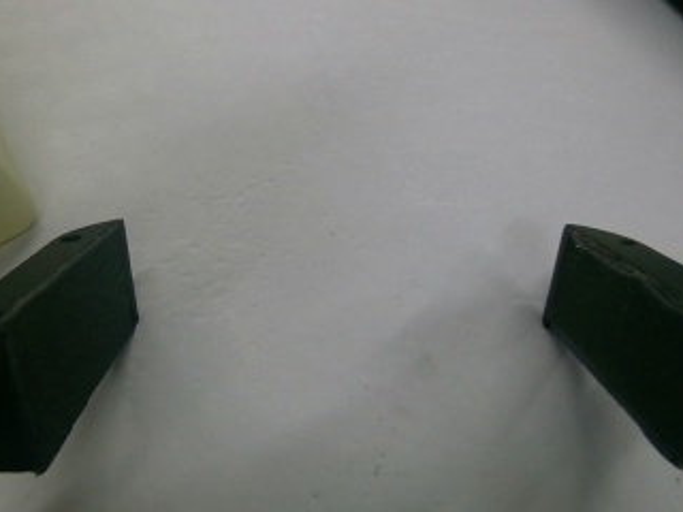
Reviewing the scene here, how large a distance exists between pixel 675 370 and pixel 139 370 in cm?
8.9

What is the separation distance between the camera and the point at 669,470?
0.092m

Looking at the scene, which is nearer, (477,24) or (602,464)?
(602,464)

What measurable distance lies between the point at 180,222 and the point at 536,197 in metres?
0.086

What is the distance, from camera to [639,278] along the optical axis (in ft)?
0.227

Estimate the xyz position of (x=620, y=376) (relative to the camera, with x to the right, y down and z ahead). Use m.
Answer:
(0.043, 0.019, 0.075)

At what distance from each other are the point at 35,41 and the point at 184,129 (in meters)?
0.055

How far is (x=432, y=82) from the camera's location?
13.0 centimetres

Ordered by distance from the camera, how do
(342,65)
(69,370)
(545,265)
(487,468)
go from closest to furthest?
(69,370)
(487,468)
(545,265)
(342,65)

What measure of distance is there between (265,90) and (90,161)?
0.159ft

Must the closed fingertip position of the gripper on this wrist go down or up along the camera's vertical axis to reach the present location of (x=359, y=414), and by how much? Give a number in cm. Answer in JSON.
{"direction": "down", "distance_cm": 3.6}

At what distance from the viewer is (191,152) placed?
113 mm

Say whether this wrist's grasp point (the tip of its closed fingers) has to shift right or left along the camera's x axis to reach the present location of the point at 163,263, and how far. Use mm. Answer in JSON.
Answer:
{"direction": "left", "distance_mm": 37}

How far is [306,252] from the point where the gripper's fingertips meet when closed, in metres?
0.008

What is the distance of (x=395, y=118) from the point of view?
0.124 m

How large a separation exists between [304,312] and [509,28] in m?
0.109

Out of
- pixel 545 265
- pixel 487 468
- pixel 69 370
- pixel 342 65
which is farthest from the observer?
pixel 342 65

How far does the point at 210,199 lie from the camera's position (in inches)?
4.26

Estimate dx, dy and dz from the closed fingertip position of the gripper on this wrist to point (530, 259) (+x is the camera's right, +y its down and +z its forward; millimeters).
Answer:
(45, 5, 1)

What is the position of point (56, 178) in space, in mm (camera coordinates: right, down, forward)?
(-69, -19, 107)

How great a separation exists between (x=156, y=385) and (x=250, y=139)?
6.3 cm

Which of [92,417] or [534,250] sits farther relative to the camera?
[534,250]

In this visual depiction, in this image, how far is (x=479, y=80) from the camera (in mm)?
133

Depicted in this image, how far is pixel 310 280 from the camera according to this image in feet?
0.334

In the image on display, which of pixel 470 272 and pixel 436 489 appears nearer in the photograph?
pixel 436 489

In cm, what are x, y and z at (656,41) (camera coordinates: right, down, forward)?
(9.5, -6.5, 14.6)

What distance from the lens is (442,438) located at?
0.296 ft
